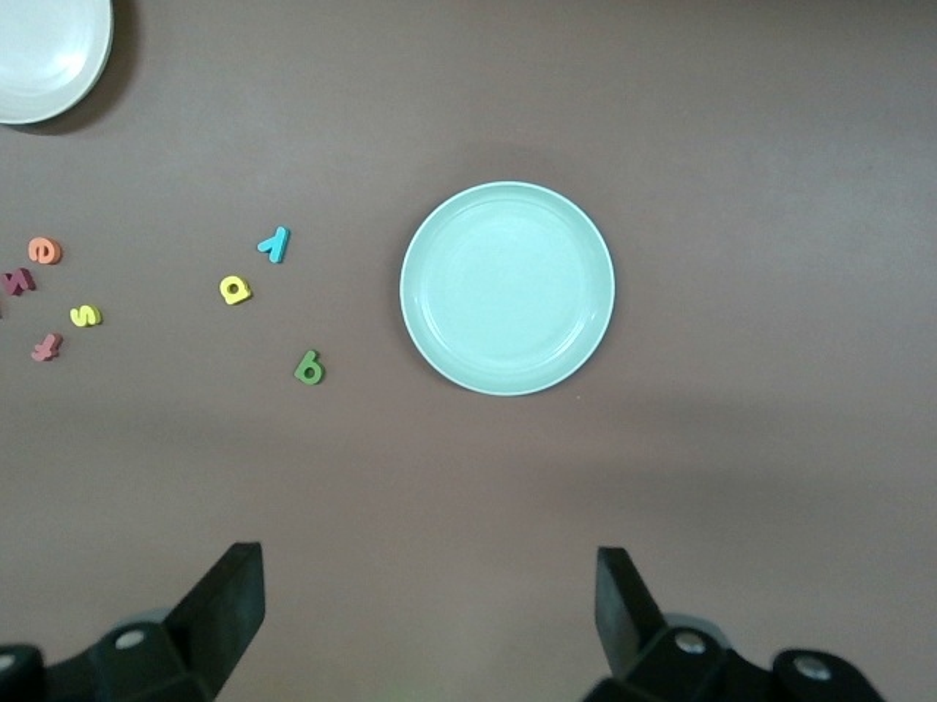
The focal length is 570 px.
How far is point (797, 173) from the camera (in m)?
0.523
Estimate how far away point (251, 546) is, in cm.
14.6
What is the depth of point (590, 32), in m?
0.508
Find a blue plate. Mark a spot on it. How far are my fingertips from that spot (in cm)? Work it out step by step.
Where the fingertips would meet: at (434, 559), depth ≈ 16.4 cm
Blue plate: at (508, 277), depth ≈ 54.2 cm
Ahead = object depth - fingertip depth = 54.2 - 16.4 = 37.8 cm
Right of the fingertips ≈ 4.6 cm
Down from the fingertips ≈ -13.3 cm
Distance = √(ahead² + right² + down²) = √(37.8² + 4.6² + (-13.3)²) = 40.3 cm
